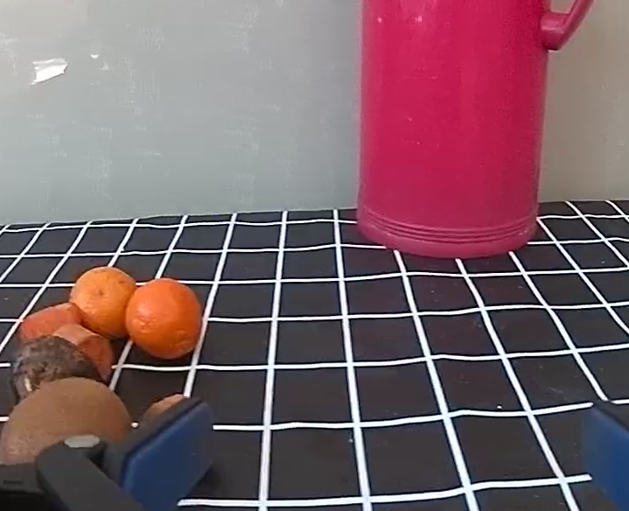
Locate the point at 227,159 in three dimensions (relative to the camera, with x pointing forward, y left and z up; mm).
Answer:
(523, 72, 77)

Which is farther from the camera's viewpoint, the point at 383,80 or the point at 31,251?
the point at 31,251

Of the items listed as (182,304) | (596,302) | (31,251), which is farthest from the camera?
(31,251)

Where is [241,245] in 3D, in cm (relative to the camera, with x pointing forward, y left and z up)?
(44.9, 5.1, 0.7)

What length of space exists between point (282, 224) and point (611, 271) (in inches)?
9.31

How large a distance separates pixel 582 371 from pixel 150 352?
0.696 ft

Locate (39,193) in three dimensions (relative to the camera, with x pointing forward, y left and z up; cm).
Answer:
(53.0, 24.0, 5.3)

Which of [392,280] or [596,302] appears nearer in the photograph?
[596,302]

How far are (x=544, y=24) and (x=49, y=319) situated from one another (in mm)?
337

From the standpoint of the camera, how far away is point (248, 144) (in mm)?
519

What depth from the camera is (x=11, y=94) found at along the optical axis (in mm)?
498

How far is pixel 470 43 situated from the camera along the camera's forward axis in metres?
0.376

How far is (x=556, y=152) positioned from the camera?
0.522 meters

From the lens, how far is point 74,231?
0.482 metres

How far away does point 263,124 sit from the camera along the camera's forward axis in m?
0.512

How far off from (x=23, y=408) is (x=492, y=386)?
0.203m

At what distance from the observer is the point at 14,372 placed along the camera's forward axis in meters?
0.256

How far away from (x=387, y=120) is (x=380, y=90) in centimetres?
2.0

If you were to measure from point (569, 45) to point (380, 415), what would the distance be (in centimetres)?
36.6

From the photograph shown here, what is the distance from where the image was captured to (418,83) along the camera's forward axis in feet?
1.296

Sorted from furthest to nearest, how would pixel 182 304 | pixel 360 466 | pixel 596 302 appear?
1. pixel 596 302
2. pixel 182 304
3. pixel 360 466

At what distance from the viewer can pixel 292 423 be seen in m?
0.274

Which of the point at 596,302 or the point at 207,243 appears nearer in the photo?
the point at 596,302
